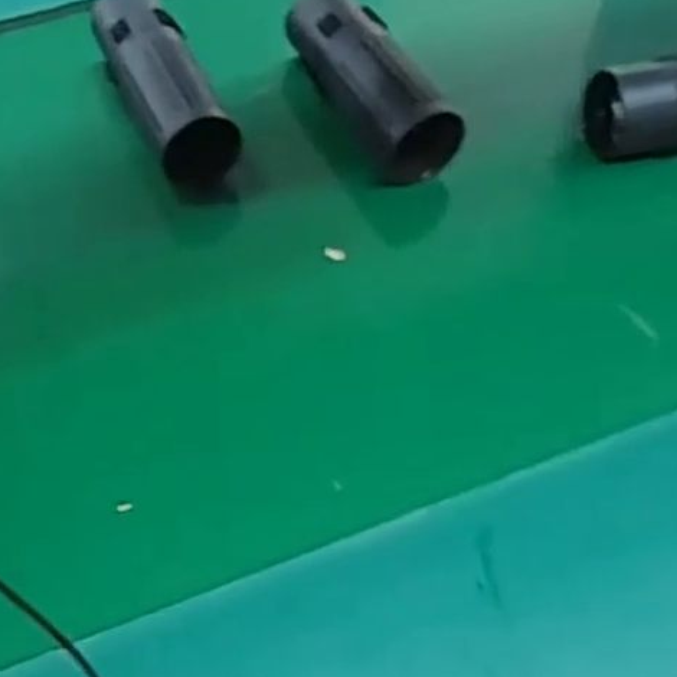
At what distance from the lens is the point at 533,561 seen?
1.637 ft

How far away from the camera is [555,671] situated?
0.459 meters

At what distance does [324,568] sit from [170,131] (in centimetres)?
30.4

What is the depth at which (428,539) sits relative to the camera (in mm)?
507

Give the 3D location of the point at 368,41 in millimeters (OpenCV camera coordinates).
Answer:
(16, -200, 701)

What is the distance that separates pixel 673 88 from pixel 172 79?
324 millimetres

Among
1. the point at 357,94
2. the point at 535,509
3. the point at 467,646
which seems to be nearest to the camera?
the point at 467,646

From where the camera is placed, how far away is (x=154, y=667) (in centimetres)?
42.0

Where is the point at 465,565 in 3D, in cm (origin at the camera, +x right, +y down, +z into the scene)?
(6.2, 11.4, 49.6)

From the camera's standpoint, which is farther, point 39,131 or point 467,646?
point 39,131

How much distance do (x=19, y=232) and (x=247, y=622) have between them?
1.088 ft

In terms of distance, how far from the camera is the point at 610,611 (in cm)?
47.8

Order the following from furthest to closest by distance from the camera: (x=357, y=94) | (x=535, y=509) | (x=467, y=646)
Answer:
(x=357, y=94) → (x=535, y=509) → (x=467, y=646)

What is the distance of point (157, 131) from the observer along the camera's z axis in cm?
63.6

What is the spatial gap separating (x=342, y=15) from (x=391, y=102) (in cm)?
9.0

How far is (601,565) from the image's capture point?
0.498 meters

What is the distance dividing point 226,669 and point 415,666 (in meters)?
0.089

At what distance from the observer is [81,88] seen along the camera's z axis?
0.701 meters

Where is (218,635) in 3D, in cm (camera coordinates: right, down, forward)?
(-5.6, 13.9, 44.3)

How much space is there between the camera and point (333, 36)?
0.708 metres

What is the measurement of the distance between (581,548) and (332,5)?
420 mm

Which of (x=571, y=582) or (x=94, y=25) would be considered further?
(x=94, y=25)
